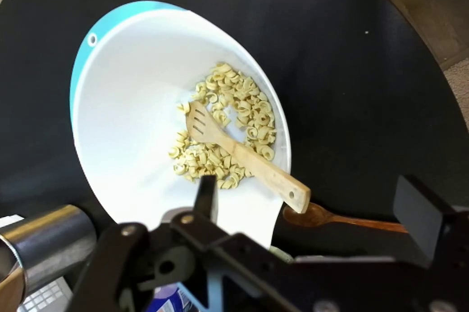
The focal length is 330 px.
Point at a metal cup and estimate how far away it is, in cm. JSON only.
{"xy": [47, 242], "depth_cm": 59.5}
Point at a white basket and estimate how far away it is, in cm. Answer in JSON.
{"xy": [45, 304], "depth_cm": 68.7}
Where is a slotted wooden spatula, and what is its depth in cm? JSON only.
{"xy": [206, 131], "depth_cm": 49.6}
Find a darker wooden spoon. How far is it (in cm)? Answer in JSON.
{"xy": [318, 216], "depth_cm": 48.3}
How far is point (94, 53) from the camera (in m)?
0.391
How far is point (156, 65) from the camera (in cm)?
44.5
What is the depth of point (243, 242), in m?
0.097
